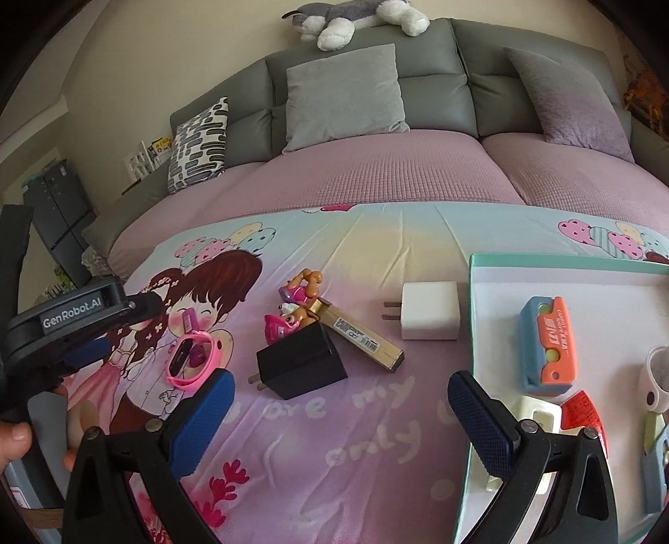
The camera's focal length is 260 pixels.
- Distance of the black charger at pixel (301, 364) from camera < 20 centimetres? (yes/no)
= yes
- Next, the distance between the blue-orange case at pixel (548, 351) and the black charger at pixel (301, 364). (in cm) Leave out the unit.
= 15.7
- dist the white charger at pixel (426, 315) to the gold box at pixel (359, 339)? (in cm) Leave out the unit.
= 4.9
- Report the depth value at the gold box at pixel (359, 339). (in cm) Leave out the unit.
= 17.3
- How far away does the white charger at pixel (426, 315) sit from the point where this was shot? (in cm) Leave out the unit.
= 16.9
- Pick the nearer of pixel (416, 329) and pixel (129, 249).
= pixel (416, 329)
